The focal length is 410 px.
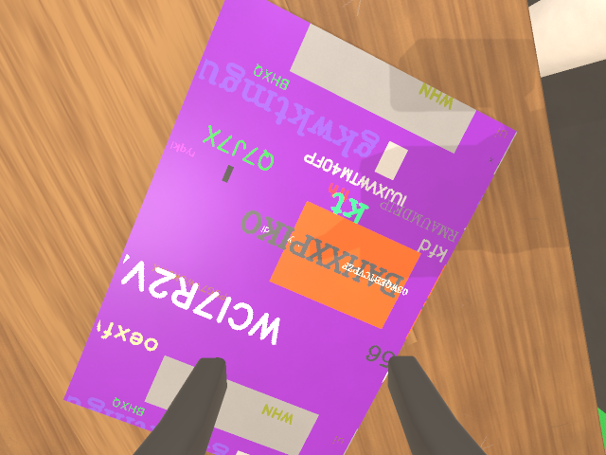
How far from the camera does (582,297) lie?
31.98 inches

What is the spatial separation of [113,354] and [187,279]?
0.054m

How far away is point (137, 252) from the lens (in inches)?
7.64

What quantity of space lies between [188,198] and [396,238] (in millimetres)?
102

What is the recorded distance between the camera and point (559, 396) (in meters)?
0.265

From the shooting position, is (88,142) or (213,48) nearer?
(213,48)

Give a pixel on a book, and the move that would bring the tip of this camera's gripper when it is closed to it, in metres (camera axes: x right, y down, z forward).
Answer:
(287, 236), offset (-0.009, -0.034, 0.091)

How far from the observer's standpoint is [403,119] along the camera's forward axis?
190 millimetres

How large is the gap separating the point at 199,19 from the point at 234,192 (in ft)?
0.310

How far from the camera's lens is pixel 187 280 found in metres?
0.198

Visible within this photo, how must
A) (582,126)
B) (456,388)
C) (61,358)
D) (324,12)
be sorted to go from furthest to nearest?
(582,126)
(456,388)
(61,358)
(324,12)

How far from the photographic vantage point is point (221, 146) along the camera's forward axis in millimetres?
187

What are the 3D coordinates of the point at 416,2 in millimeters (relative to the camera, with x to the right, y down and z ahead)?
(60, -119, 215)

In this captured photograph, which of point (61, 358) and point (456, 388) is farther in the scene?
point (456, 388)

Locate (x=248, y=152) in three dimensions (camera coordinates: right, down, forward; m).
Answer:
(-0.025, -0.035, 0.188)

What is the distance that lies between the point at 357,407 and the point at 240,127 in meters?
0.155

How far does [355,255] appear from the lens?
0.200 meters

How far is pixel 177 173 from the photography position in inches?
7.41
